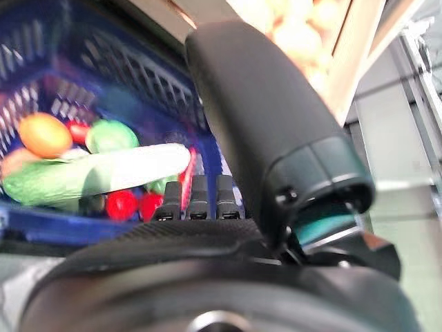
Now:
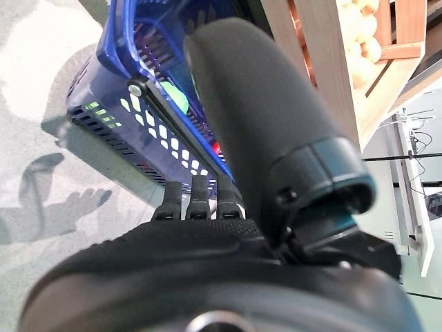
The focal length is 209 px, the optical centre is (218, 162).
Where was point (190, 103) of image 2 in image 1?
[139, 132]
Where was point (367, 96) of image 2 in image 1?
[331, 56]
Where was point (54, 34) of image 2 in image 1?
out of view
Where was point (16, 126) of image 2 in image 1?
out of view
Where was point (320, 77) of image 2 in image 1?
hidden
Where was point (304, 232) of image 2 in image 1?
on the gripper
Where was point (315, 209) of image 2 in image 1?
on the gripper
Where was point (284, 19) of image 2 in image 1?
[179, 24]
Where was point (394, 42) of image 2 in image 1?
out of view
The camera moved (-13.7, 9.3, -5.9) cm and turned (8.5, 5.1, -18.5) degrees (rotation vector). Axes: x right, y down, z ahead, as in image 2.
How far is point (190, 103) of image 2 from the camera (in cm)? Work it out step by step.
Match in image 1: (139, 132)
Lens distortion: small
Corrected for the turn = (139, 132) rotated by (-8.5, -5.1, 18.5) degrees = (128, 135)
Shift in x = 128 - 190 = -62 px
Pixels from centre = 128 - 218 = -90 px
Depth = (focal length × move right - pixels from centre × move ahead) / shift = (209 × (-13.7) - (-90) × (-5.9)) / (-62) = (-2863.3 - 531) / (-62) = -3394.3 / (-62) = 54.7 cm
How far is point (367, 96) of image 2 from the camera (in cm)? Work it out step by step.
Match in image 1: (331, 56)
Lens distortion: small
Corrected for the turn = (331, 56) rotated by (-8.5, -5.1, 18.5) degrees = (324, 130)
Shift in x = 324 - 367 = -43 px
Pixels from centre = 324 - 218 = 106 px
Depth = (focal length × move right - pixels from centre × move ahead) / shift = (209 × (-13.7) - 106 × (-5.9)) / (-43) = (-2863.3 - (-625.4)) / (-43) = -2237.9 / (-43) = 52.0 cm
